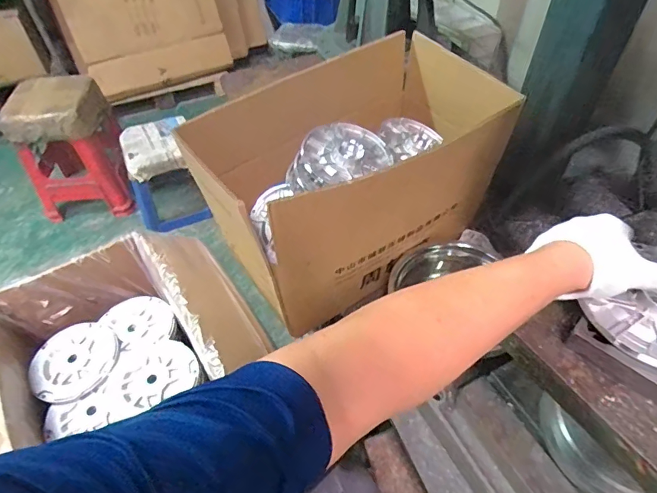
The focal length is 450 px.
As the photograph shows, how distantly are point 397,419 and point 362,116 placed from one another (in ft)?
1.78

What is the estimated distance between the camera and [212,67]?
8.096 ft

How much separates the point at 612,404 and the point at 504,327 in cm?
12.3

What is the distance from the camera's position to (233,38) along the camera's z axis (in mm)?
2284

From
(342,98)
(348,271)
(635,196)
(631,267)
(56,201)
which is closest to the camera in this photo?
(631,267)

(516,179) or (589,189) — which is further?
(589,189)

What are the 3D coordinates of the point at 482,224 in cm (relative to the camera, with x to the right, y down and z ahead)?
(31.0, -4.5, 90.7)

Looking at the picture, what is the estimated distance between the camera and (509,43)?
1.47m

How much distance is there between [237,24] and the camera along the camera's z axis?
7.479 ft

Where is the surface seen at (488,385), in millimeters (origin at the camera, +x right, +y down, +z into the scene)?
(230, 201, 649)

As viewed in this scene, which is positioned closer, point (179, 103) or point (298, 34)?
point (298, 34)

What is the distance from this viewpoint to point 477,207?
88.1cm

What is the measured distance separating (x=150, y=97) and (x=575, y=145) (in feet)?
6.61

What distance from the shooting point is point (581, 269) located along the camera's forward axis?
379mm

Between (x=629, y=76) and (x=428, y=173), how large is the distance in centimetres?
82.6

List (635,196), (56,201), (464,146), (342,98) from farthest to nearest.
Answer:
(56,201)
(635,196)
(342,98)
(464,146)

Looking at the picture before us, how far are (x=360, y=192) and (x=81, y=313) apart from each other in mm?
548

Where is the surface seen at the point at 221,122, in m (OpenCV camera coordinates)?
(-0.173, -0.201, 0.728)

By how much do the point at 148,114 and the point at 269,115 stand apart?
5.749 ft

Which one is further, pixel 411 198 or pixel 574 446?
pixel 411 198

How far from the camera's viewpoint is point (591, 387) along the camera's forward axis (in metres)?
0.39

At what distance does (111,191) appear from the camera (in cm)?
192.4

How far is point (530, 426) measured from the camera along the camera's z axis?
2.006 ft
